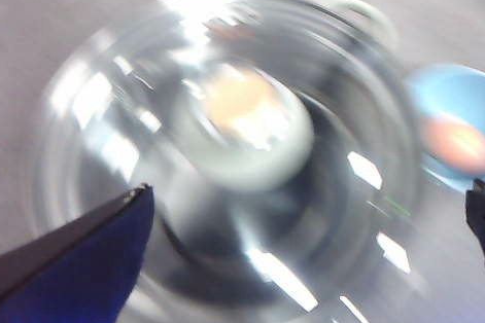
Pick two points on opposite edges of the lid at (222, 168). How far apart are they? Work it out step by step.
True size ≈ 23.7 cm
Endpoints: (33, 171), (418, 165)
Size in pixels = √((418 − 33)² + (171 − 165)²) = 385 px
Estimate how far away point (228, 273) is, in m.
0.091
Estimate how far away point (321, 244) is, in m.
0.359
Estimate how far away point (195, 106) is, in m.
0.247
